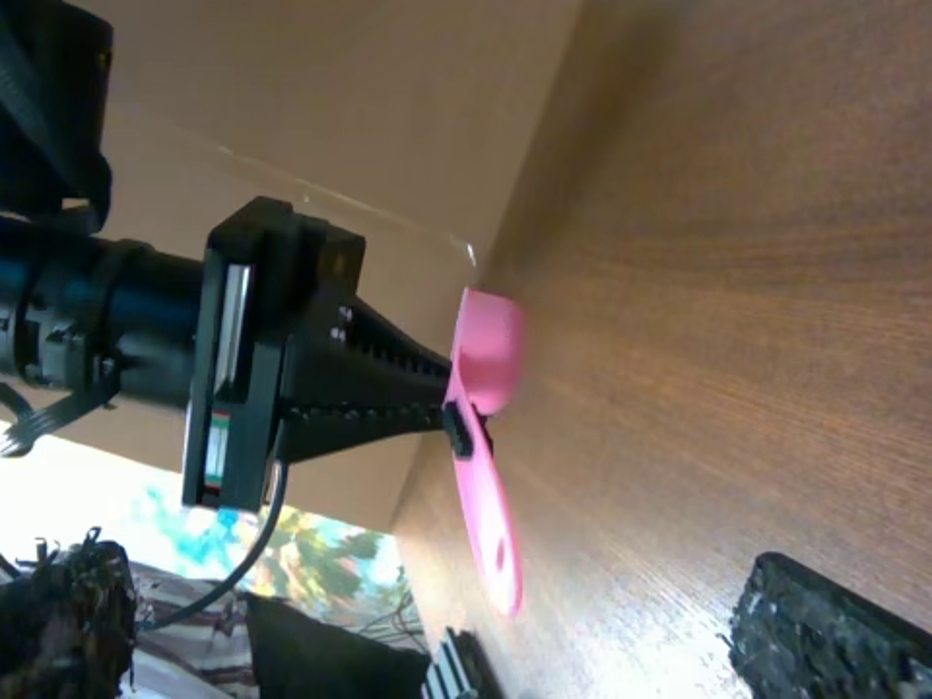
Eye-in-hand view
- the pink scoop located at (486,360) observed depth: 212 mm.
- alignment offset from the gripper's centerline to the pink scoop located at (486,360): 13 mm to the right; 20 mm down.
